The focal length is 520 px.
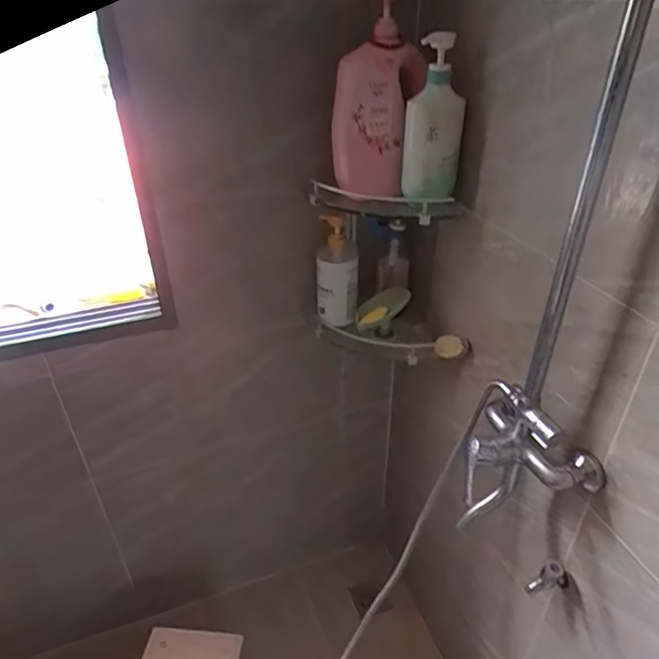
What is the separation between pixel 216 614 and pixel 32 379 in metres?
0.898

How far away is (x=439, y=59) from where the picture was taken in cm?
77.1

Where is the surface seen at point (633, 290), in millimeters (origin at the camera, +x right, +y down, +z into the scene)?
(343, -44, 588)

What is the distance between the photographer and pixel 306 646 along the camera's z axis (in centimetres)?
140.5

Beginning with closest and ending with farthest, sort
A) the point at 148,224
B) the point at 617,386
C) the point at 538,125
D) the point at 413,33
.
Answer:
the point at 617,386 < the point at 538,125 < the point at 413,33 < the point at 148,224

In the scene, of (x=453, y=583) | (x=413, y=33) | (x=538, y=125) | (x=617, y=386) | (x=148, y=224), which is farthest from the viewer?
(x=453, y=583)

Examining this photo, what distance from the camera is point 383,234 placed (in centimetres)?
99.4

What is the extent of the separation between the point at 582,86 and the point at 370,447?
93.9 cm

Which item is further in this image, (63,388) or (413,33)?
(63,388)

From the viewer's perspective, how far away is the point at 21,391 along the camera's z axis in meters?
0.909

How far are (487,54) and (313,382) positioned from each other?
2.296 feet

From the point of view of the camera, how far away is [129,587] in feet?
4.216

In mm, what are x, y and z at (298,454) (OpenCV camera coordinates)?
(-76, 303, 1265)

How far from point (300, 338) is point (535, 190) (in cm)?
52.8

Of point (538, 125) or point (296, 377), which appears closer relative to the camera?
point (538, 125)

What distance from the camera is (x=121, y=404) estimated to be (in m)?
1.031

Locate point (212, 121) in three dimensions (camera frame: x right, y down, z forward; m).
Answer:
(-0.155, -0.275, 0.690)

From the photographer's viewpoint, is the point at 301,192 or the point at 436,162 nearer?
the point at 436,162

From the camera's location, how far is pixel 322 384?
3.773 feet

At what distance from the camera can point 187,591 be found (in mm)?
1382

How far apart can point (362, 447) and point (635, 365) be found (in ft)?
2.640

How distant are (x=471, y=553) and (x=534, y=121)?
0.800 meters

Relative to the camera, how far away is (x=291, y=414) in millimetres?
1179
